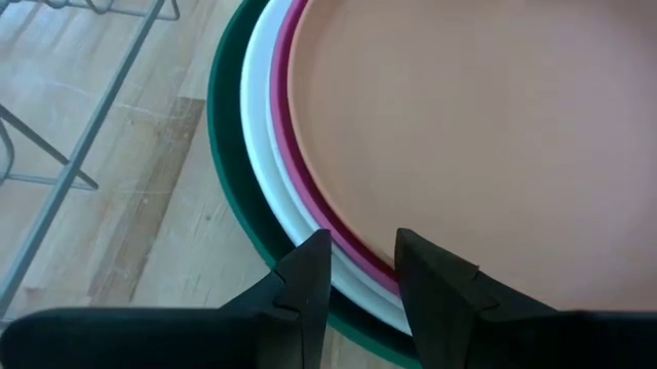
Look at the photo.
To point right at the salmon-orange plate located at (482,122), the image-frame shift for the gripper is up.
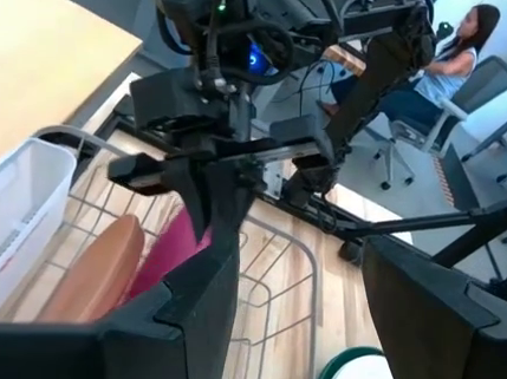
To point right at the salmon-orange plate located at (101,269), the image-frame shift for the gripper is down.
